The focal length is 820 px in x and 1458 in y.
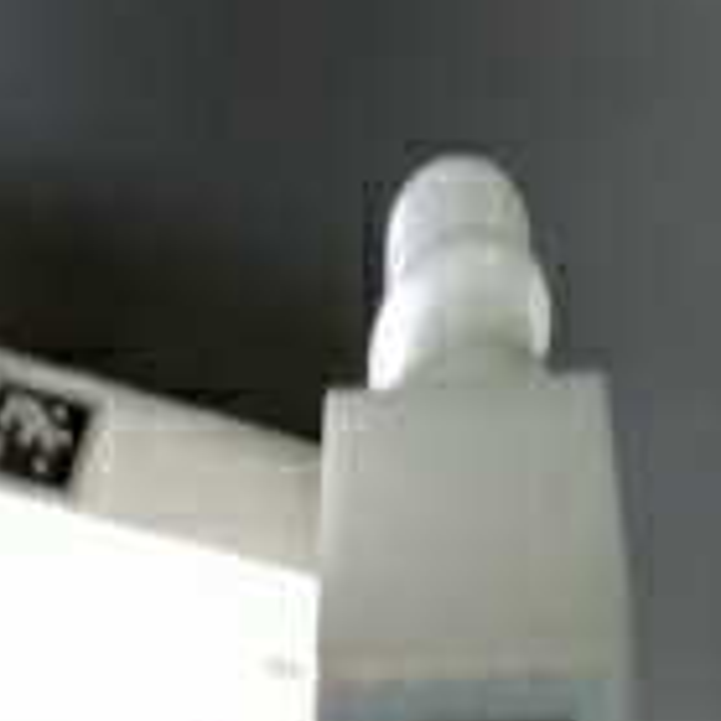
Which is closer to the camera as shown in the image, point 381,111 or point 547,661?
point 547,661

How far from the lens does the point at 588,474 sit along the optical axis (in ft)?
0.25

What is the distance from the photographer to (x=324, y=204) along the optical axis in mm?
185

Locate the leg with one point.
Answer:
[474, 484]

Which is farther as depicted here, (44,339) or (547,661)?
(44,339)

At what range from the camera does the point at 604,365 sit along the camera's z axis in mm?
197

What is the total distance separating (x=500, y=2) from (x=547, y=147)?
2.2 cm

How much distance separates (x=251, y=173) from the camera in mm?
183

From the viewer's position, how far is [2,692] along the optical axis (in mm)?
214

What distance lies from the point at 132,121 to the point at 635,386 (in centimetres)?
12.2

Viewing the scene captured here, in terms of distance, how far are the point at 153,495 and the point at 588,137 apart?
106mm

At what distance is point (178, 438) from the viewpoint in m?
0.19

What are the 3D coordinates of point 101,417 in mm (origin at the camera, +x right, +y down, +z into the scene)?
(-58, 7, 188)

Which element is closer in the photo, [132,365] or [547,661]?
[547,661]

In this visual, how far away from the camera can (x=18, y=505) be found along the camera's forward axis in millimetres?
171

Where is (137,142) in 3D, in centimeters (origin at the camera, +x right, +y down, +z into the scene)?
(-4.8, -2.6, 18.1)

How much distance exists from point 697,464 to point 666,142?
51mm

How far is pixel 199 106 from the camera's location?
0.588ft
